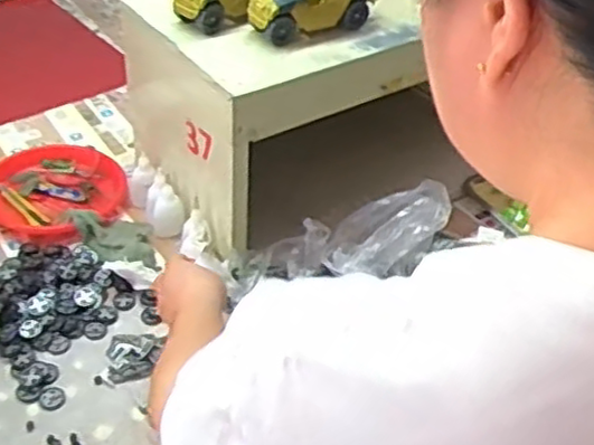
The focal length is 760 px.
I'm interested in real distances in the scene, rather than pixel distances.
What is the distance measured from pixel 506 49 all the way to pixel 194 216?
0.722 metres

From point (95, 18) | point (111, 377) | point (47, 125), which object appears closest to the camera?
point (111, 377)

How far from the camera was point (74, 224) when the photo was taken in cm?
106.2

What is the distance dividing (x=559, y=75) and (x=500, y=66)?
0.092ft

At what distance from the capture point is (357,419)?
290 mm

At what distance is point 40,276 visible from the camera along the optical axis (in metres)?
0.995

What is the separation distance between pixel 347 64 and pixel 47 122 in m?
0.592

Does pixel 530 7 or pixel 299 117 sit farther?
pixel 299 117

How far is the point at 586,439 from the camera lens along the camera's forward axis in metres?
0.263

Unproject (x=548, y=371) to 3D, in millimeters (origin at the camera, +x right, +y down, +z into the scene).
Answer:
(88, 52, 264)

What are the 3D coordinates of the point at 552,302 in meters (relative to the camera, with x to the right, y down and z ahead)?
(0.092, 0.029, 0.272)

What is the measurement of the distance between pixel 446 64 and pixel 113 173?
0.914 m

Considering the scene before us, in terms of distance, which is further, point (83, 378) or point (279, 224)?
point (279, 224)

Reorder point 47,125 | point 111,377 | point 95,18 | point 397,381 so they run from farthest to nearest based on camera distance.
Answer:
point 95,18, point 47,125, point 111,377, point 397,381

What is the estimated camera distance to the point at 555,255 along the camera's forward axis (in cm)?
28.9

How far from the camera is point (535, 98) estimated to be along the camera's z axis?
12.14 inches

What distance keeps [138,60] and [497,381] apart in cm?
95.1

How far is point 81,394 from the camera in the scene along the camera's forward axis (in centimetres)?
87.6

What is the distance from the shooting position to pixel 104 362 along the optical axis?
2.977ft

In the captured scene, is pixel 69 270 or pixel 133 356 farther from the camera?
pixel 69 270

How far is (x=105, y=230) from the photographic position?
1061 millimetres

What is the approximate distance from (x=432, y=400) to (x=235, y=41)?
0.744 m

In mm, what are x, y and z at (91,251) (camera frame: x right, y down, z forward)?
(-277, 38, 1032)
